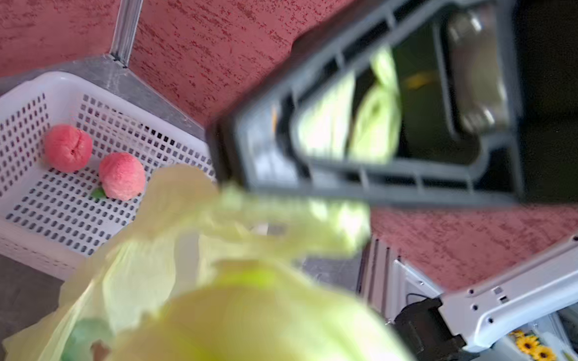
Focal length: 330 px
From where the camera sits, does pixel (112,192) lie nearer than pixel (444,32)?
no
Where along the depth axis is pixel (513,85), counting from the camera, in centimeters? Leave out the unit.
9.7
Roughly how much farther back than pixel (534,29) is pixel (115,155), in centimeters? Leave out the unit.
34.1
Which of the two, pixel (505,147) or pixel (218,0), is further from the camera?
pixel (218,0)
